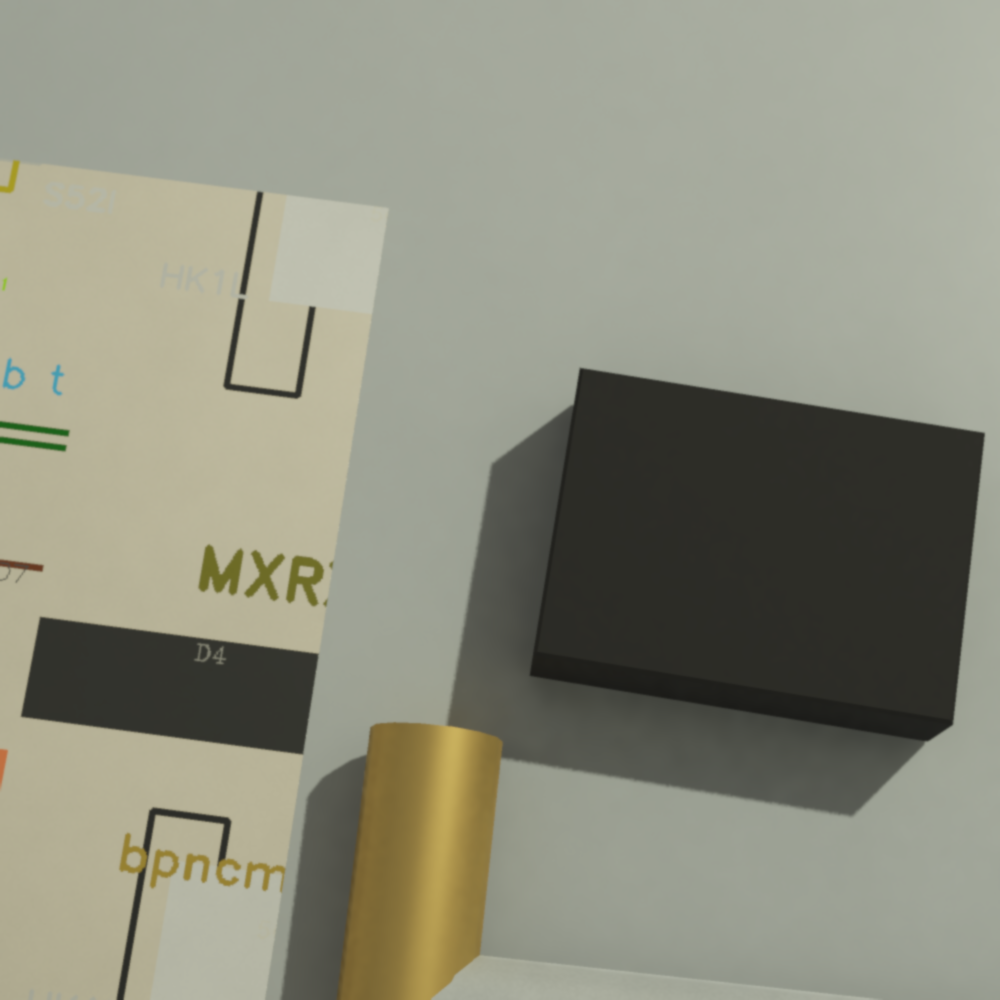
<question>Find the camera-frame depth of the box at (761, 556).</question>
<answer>I'd estimate 0.419 m.</answer>
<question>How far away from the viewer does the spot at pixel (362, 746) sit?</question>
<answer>Somewhere near 0.433 m.</answer>
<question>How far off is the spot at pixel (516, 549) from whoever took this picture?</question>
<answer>Somewhere near 0.444 m.</answer>
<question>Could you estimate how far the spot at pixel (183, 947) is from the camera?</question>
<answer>About 0.422 m.</answer>
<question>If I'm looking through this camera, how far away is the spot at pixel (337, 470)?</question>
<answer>0.448 m or so.</answer>
